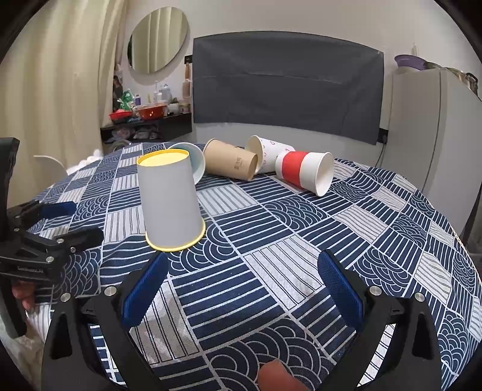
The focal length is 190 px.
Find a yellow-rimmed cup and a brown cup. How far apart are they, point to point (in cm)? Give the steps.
Yellow-rimmed cup: pixel (174, 223), depth ≈ 17.2 cm
Brown cup: pixel (228, 160), depth ≈ 30.8 cm
Gap in the image plane ≈ 9.9 cm
Depth gap = 30.8 - 17.2 = 13.6 cm
Distance = √(gap in the image plane² + depth gap²) = √(9.9² + 13.6²) = 16.8 cm
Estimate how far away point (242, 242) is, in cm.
19.9
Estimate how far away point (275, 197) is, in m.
0.286
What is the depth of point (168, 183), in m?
0.155
